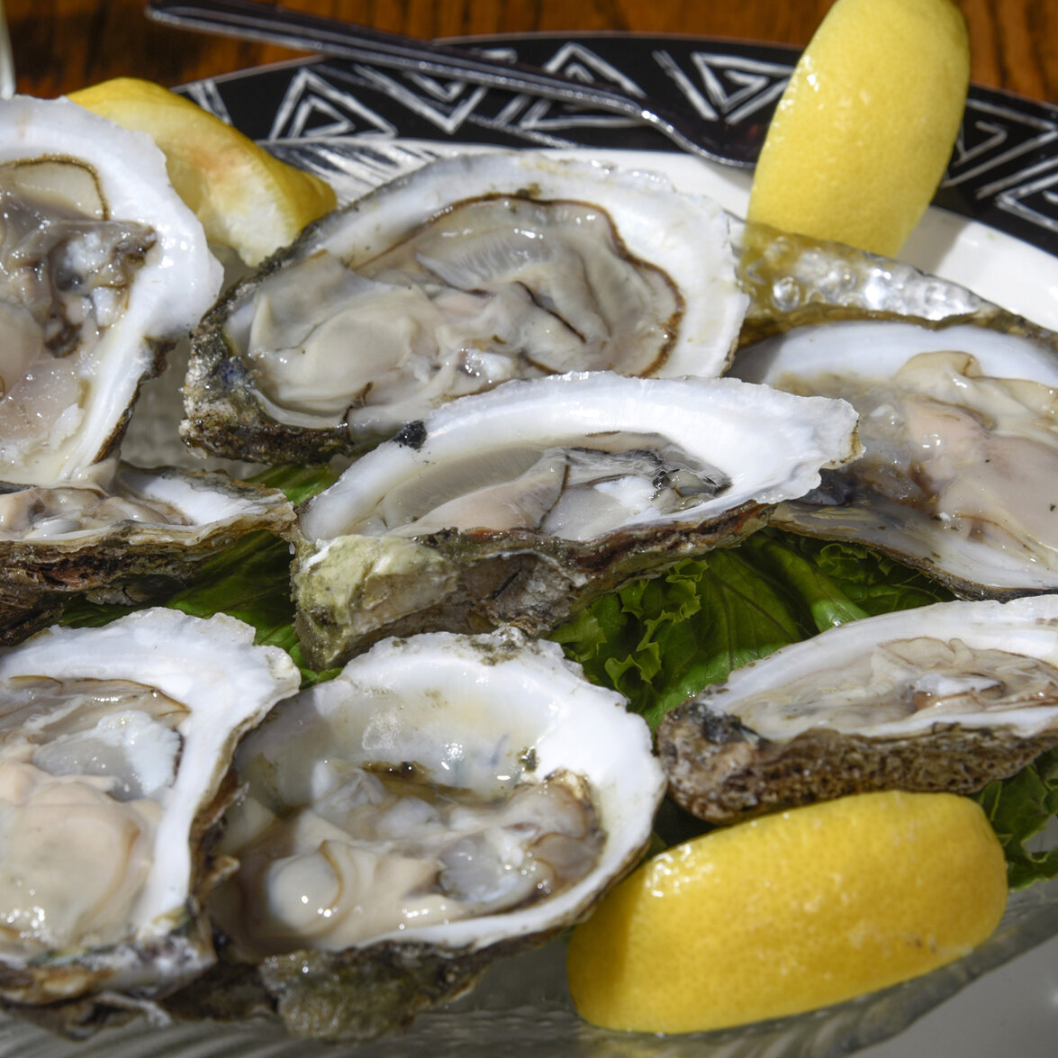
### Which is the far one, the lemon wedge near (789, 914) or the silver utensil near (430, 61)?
silver utensil

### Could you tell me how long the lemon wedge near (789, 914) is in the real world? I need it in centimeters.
6.2

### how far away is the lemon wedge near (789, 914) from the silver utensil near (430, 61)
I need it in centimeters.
25.4

